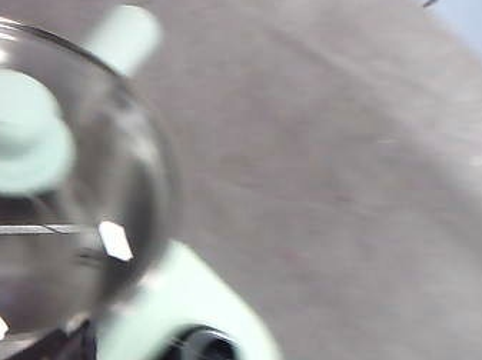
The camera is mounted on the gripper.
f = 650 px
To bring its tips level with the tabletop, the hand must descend 291 mm.
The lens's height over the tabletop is 391 mm.
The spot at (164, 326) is 57 mm above the tabletop.
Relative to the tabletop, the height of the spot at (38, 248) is 107 mm.
